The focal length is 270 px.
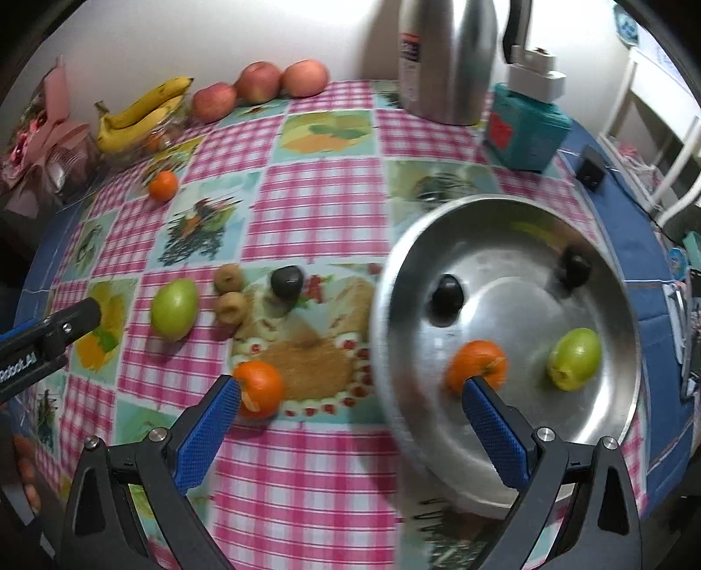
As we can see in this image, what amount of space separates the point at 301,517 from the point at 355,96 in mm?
488

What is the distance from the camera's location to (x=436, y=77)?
0.735 ft

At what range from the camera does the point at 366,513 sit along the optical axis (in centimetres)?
12.9

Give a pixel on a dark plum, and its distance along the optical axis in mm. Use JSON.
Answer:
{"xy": [287, 281], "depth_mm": 179}

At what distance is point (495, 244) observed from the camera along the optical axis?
196mm

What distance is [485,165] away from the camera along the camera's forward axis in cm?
24.0

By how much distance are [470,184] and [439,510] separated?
0.275 m

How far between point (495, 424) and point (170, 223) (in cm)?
32.6

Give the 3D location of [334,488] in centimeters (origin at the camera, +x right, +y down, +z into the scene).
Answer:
(-0.9, 11.7, 13.9)

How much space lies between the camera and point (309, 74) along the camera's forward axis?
29.0 centimetres

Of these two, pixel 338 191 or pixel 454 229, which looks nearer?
pixel 454 229

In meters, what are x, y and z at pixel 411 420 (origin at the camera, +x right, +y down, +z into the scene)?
(0.033, 0.064, 0.132)

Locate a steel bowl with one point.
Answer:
(614,307)

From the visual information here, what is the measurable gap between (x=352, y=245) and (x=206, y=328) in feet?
0.438

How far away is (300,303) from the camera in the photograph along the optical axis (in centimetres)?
19.3

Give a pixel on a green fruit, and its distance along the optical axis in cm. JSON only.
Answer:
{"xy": [574, 360], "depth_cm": 12.7}

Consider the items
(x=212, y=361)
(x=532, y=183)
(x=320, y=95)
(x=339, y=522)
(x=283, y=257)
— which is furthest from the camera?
(x=320, y=95)

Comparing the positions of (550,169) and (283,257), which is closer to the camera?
(283,257)

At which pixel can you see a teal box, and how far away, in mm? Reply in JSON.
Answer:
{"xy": [526, 127], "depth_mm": 183}

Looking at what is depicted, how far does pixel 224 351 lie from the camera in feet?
0.596

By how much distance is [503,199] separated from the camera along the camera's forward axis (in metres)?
0.179
